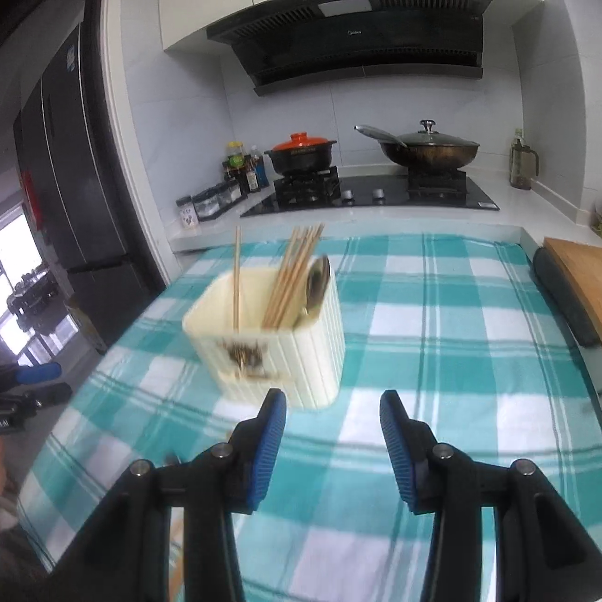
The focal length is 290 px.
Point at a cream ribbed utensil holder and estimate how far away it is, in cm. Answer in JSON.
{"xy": [271, 342], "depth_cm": 25.8}
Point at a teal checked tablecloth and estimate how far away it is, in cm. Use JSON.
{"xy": [452, 334], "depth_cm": 38.4}
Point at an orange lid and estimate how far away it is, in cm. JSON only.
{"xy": [299, 142], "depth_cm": 78.1}
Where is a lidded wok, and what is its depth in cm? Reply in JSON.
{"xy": [429, 151], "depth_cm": 63.5}
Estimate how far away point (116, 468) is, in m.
0.27
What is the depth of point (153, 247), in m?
0.76
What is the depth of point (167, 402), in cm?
35.6
